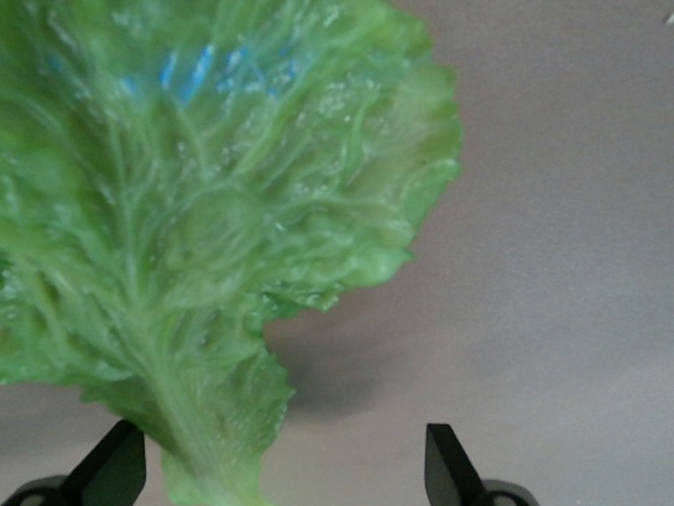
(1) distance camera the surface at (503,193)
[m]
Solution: 0.122 meters
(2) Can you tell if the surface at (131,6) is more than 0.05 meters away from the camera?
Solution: yes
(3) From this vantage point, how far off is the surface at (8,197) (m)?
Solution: 0.074 meters
